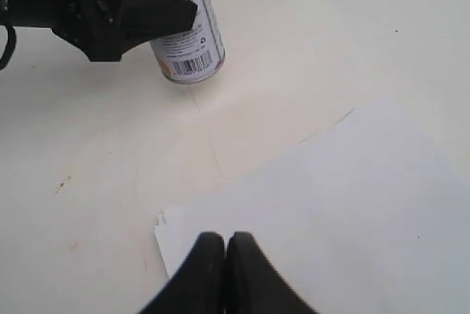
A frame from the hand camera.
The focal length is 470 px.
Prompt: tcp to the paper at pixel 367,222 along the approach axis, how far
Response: Roughly 20.1 centimetres

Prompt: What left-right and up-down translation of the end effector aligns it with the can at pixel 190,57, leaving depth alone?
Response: 2.1 centimetres left and 1.4 centimetres up

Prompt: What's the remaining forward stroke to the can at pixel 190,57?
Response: Roughly 29.9 centimetres

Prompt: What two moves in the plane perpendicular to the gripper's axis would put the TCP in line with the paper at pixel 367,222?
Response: 10.8 centimetres right and 8.8 centimetres down

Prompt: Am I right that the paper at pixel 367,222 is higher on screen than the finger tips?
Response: Yes

